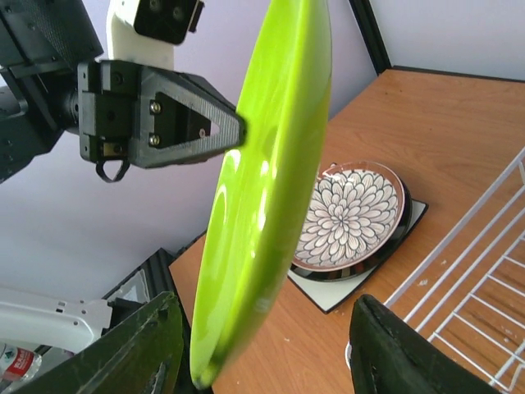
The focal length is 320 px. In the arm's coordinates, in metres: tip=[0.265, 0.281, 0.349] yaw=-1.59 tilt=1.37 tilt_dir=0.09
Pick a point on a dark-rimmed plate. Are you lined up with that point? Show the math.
Dark-rimmed plate: pixel (392, 240)
Going straight down, the gripper lands: below the image
Error right in the image: about 0.033 m
Error up in the image: about 0.236 m
Image right, in the arm's axes = (cos(yaw), sin(yaw)) = (cos(-1.59), sin(-1.59)) = (-0.019, -1.000)
Image up, in the arm's axes = (-sin(yaw), cos(yaw)) = (1.000, -0.019)
Move = error right * image right + error up * image up = 0.033 * (-0.019, -1.000) + 0.236 * (1.000, -0.019) = (0.235, -0.037) m
Goal = tip + move = (0.265, 0.281) + (0.235, -0.037) = (0.500, 0.244) m
Length of the move = sqrt(0.235^2 + (-0.037)^2) = 0.238 m
Lined up (within 0.02 m)? 0.238 >= 0.02, so no
